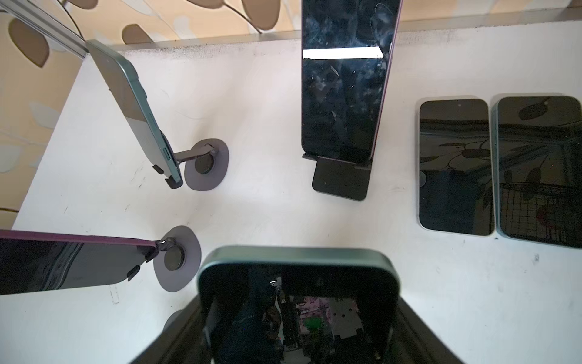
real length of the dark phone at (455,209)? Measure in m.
0.146 metres
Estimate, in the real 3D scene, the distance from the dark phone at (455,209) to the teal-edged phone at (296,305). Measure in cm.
23.0 centimetres
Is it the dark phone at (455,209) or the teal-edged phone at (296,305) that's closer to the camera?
the teal-edged phone
